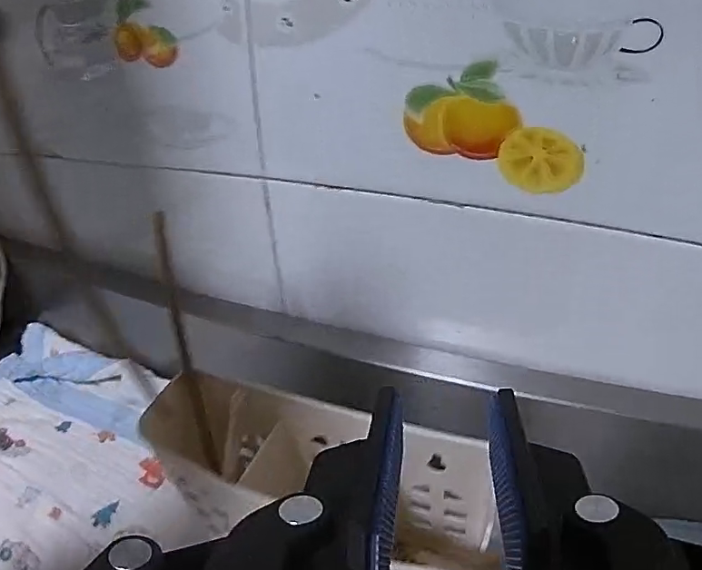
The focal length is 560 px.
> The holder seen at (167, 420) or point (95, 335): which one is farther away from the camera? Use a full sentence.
As for the holder seen at (167, 420) and point (95, 335), the farther away is point (95, 335).
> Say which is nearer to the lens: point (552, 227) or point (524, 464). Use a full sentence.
Between point (552, 227) and point (524, 464), the one that comes first in depth is point (524, 464).
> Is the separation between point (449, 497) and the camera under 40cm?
yes
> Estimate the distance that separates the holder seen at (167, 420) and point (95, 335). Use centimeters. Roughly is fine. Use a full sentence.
In the real scene, the holder seen at (167, 420) and point (95, 335) are separated by 26cm, point to point.
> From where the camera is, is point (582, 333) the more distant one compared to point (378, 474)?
yes
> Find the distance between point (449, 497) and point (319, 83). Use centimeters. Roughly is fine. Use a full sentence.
As the crow flies, point (449, 497) to point (319, 83) is 25cm.
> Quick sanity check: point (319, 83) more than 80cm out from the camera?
no
